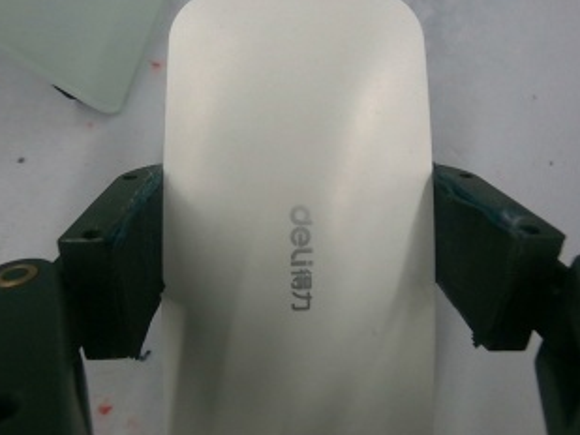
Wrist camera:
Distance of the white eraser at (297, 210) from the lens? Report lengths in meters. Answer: approx. 0.099 m
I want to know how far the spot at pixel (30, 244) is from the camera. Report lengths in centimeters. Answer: approx. 14.7 cm
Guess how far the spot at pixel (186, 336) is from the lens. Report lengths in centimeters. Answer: approx. 10.0 cm
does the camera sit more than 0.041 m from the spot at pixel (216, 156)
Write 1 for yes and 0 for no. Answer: 1
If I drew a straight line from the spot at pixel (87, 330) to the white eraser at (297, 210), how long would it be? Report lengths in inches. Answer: approx. 2.1 in
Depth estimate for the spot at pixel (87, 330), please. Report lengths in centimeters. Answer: approx. 7.8 cm
